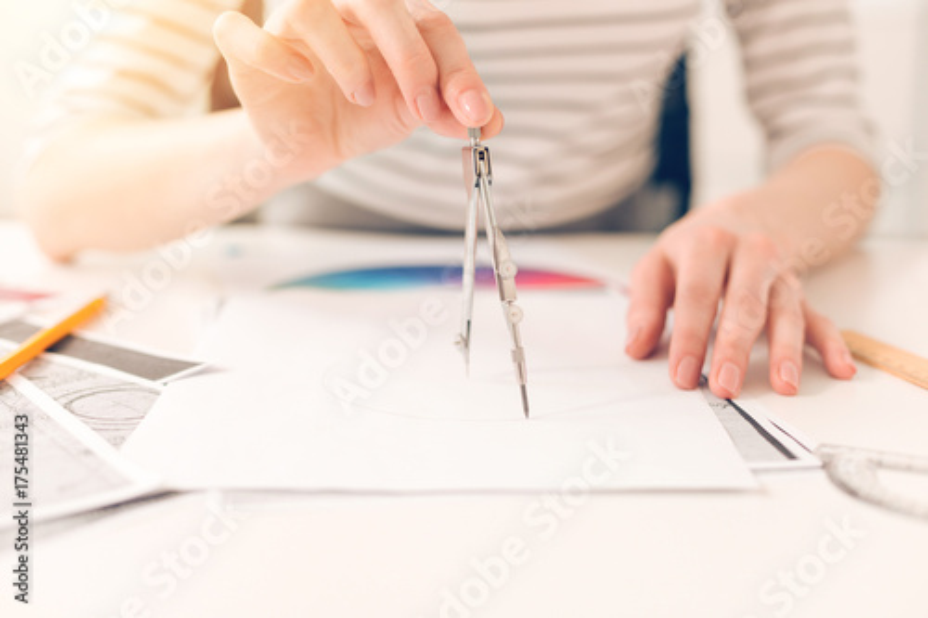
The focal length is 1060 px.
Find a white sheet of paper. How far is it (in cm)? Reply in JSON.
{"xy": [424, 401], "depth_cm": 55.6}
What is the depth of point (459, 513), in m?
0.463
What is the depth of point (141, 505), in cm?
46.5
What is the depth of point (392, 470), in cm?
48.6
